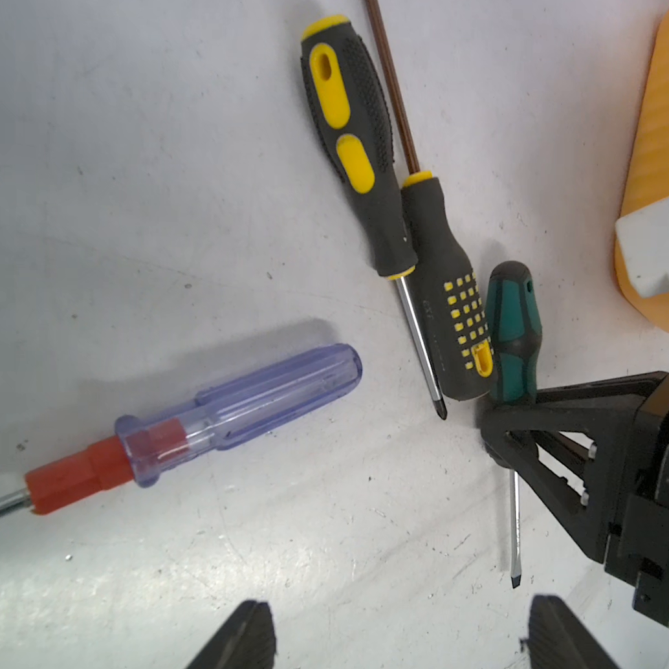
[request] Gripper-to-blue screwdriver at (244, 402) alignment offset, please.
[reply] 4.5 centimeters to the left; 1.5 centimeters up
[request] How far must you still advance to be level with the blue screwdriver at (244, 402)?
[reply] about 5.8 centimeters
